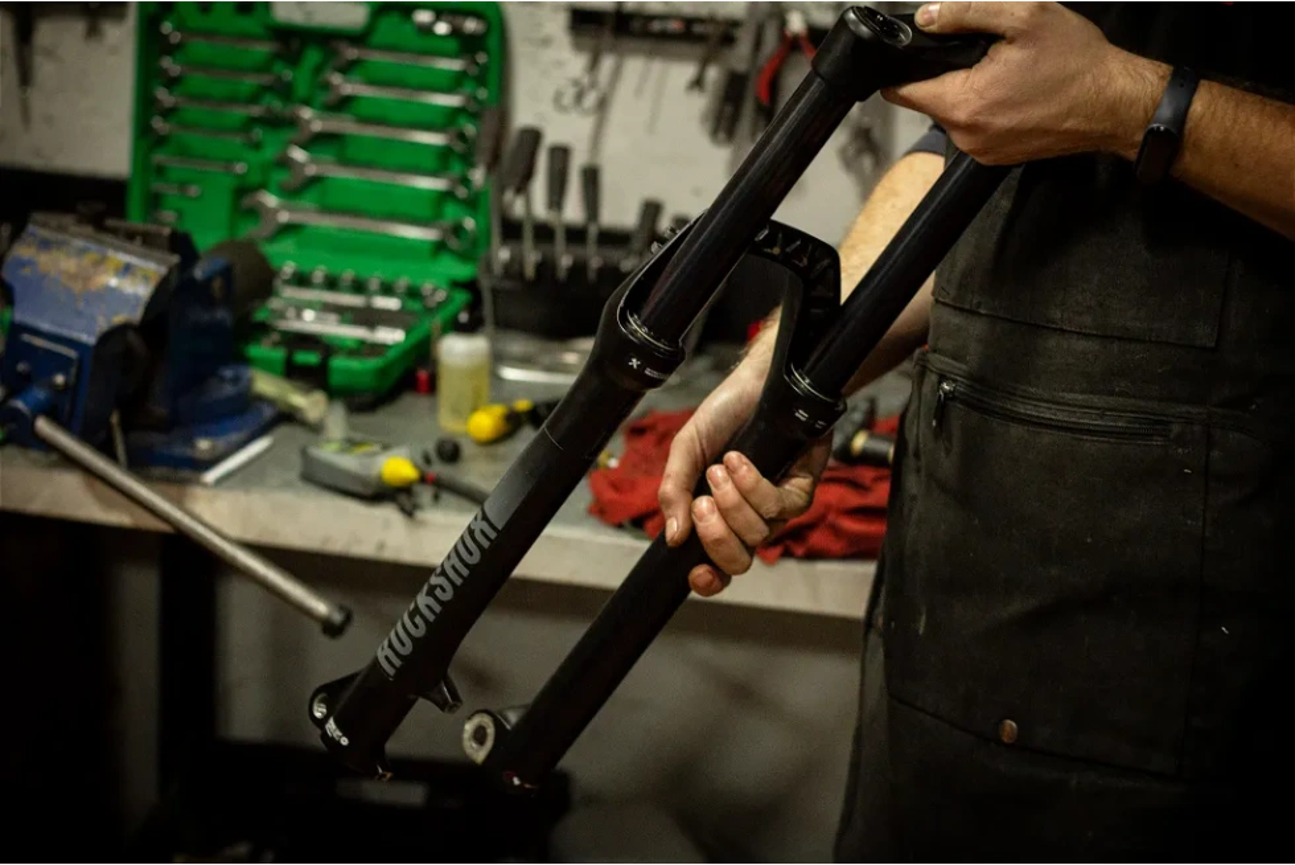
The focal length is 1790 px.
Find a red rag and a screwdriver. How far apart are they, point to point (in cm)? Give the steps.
Red rag: pixel (798, 538), depth ≈ 152.3 cm
Screwdriver: pixel (523, 188), depth ≈ 184.1 cm
Difference across the image ≈ 42.6 cm
Depth difference = 184.1 − 152.3 = 31.8 cm
Distance = √(difference across the image² + depth difference²) = √(42.6² + 31.8²) = 53.2 cm
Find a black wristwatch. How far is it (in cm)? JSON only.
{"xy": [1167, 127], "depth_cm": 104.1}
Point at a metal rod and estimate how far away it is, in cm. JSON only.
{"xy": [194, 527], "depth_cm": 144.6}
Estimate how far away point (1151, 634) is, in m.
1.12
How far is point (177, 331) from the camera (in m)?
1.60
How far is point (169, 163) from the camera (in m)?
1.95
